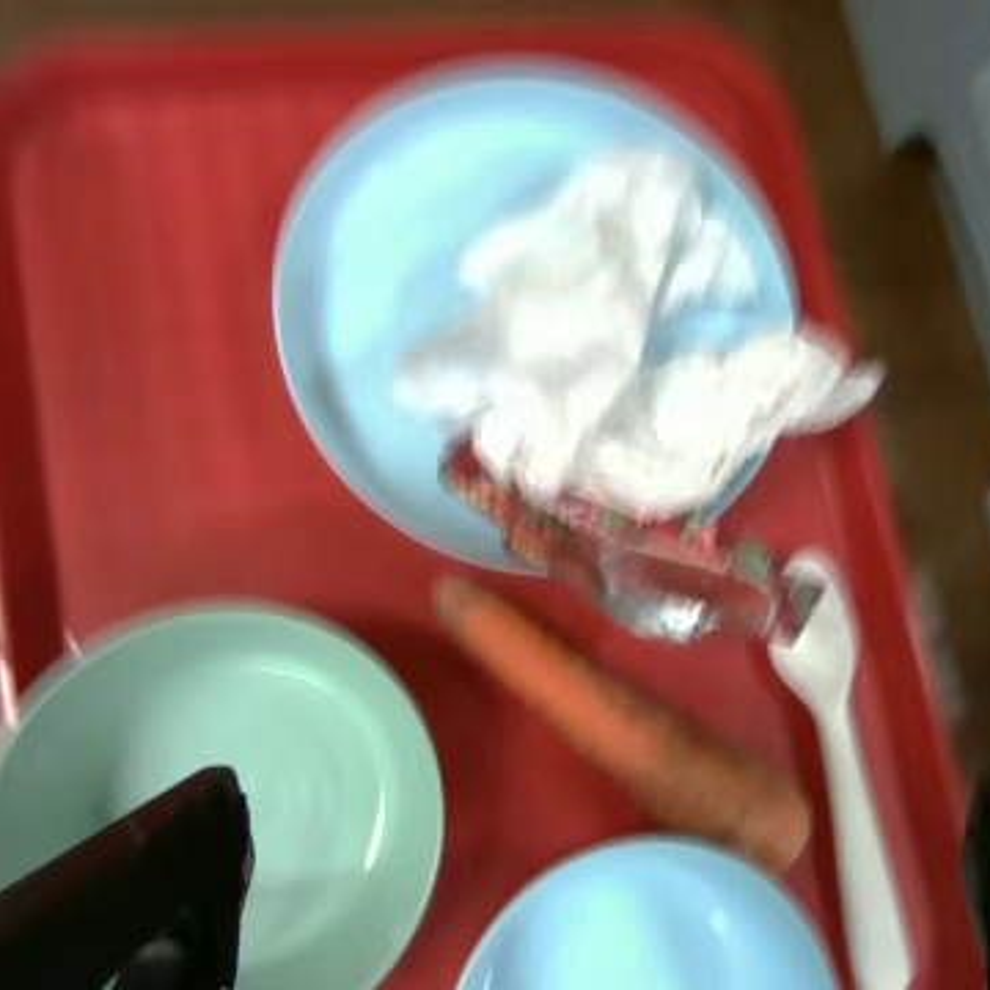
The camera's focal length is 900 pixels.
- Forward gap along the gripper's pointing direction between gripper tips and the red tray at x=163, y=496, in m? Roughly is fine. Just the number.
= 0.19
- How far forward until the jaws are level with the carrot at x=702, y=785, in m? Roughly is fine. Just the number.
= 0.14
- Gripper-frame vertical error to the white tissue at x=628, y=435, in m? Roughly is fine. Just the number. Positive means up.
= -0.04
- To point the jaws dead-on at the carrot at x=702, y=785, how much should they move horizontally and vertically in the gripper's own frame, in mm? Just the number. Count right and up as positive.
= 29, -135
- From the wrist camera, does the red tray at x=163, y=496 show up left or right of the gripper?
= left
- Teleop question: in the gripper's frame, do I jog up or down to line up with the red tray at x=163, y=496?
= down
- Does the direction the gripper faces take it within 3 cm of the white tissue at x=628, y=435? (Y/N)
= N
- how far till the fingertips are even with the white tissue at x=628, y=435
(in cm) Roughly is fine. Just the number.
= 21
